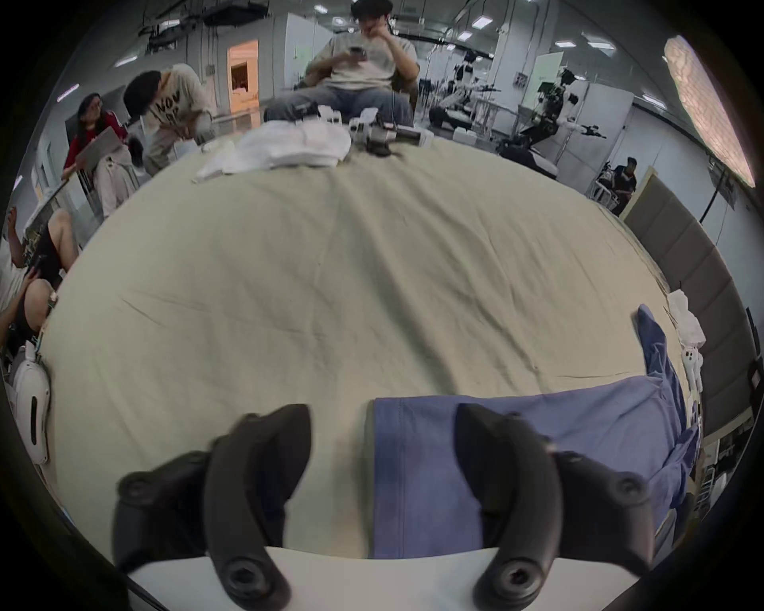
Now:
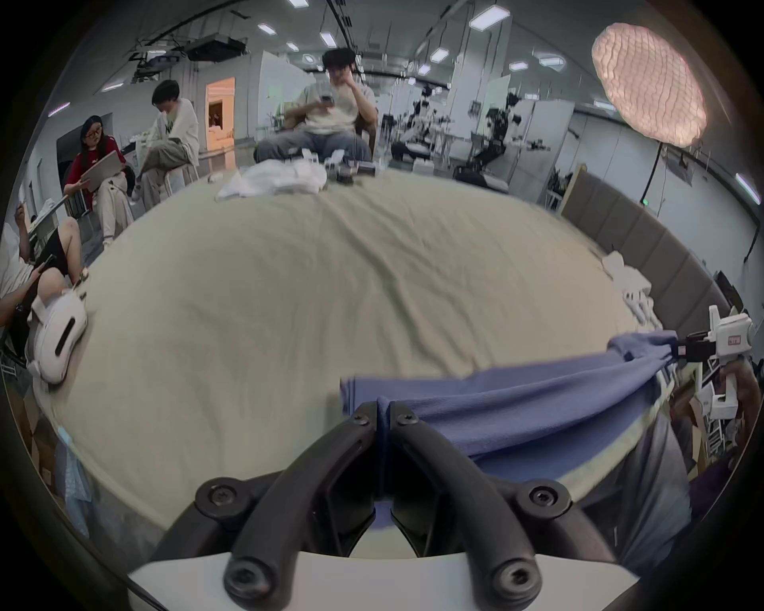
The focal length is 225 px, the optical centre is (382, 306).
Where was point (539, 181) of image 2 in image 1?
[590, 169]
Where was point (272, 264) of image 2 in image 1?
[231, 350]
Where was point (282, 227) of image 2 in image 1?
[263, 242]
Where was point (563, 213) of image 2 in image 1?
[627, 221]
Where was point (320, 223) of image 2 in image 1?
[331, 234]
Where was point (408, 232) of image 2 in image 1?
[488, 262]
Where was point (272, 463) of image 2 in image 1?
out of view
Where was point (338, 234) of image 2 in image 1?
[362, 268]
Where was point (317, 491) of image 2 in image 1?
on the gripper
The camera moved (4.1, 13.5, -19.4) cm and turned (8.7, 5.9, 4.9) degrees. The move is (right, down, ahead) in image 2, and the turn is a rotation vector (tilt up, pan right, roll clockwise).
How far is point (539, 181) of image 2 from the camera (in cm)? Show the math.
Match in image 1: (590, 169)
Lens distortion: too large to triangulate
Estimated depth ≈ 220.1 cm
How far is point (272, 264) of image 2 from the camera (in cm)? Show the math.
Match in image 1: (231, 350)
Lens distortion: too large to triangulate
Estimated depth ≈ 32.9 cm
